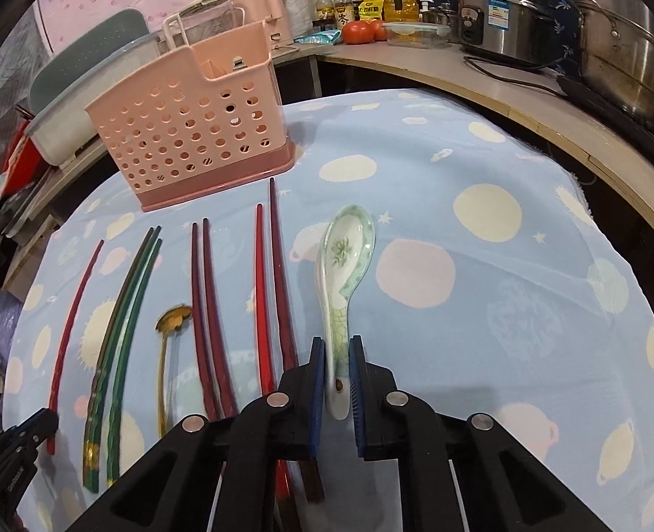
From the lens, the surface at (222, 175) is about 24.0 centimetres away.
Along the camera's viewing axis, the basket at (194, 126) is 19.6 centimetres out.
The actual distance between the surface at (246, 131) and the basket at (194, 126) is close to 4.7 centimetres.
From the viewpoint of this photo, the surface at (361, 230) is 16.6 centimetres away.
Depth-wise, of the surface at (148, 271) and the surface at (539, 94), the nearer is the surface at (148, 271).
Relative to the surface at (287, 299), the surface at (246, 131) is further back by 5.5 centimetres.
Looking through the camera, the surface at (301, 321) is about 14.7 centimetres away.
Measured in 3D, the distance from the surface at (222, 175) to the surface at (539, 94) is 48.5 centimetres.
